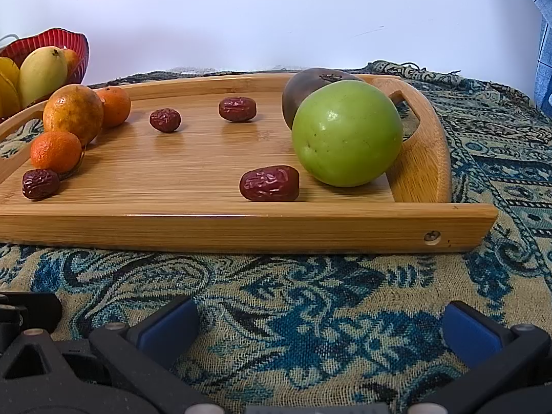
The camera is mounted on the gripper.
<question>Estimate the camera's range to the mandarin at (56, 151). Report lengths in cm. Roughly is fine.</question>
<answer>21 cm</answer>
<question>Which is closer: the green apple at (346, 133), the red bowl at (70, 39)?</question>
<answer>The green apple</answer>
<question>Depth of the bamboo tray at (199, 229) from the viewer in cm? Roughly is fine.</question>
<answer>17 cm</answer>
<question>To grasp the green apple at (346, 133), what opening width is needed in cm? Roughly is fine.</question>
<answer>6 cm</answer>
